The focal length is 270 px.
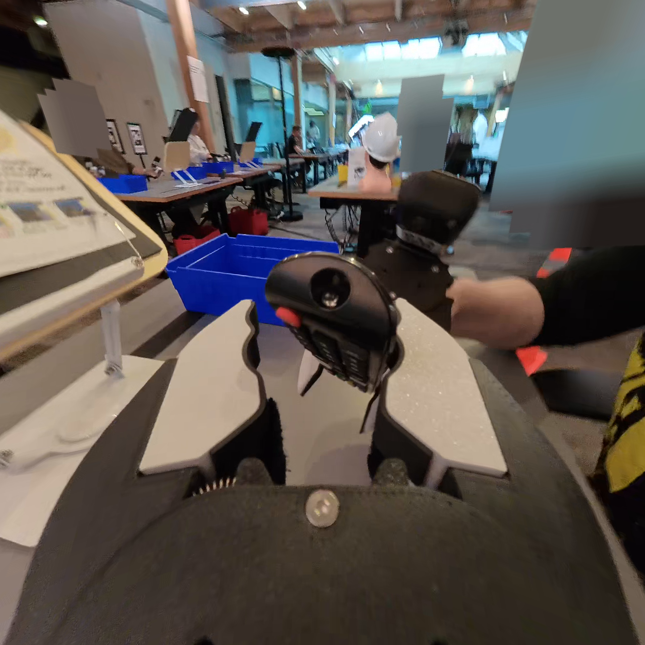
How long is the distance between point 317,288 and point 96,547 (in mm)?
75

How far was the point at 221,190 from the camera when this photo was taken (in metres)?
2.71

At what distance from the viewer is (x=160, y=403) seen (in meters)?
0.07

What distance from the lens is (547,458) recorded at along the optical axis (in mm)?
61

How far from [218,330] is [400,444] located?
7.3 cm

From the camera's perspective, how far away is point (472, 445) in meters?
0.06

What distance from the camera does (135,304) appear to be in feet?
1.89

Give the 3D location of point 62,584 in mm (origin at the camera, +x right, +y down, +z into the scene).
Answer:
(-42, 42, 43)

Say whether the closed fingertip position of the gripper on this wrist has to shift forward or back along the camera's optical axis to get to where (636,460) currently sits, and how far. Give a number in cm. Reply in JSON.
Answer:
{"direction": "forward", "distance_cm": 11.6}

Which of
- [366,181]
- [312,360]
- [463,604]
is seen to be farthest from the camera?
[366,181]

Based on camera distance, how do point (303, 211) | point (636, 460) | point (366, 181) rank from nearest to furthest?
point (636, 460) → point (366, 181) → point (303, 211)

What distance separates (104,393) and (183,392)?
0.39 meters

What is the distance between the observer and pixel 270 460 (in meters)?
0.29

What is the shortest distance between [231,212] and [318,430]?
358.9 centimetres

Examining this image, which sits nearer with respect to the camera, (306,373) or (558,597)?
(558,597)

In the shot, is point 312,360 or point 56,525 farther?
point 312,360

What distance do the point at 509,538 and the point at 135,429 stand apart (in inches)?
3.20

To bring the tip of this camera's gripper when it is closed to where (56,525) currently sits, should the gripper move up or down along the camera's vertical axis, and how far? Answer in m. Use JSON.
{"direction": "down", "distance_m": 0.048}

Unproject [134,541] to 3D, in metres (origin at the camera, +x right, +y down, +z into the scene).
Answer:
(-0.031, 0.036, 0.045)

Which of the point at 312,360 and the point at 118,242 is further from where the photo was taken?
the point at 118,242

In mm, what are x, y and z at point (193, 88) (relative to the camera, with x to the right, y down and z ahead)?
(-1689, -3068, 3548)

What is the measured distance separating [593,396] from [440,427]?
0.46 m

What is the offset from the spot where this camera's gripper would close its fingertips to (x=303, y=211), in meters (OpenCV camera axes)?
(-0.321, -1.889, 4.501)

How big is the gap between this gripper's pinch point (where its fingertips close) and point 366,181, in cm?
175.0

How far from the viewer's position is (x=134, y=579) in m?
0.04

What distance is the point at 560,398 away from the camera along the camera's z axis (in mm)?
370

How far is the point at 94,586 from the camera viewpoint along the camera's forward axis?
4.1 cm
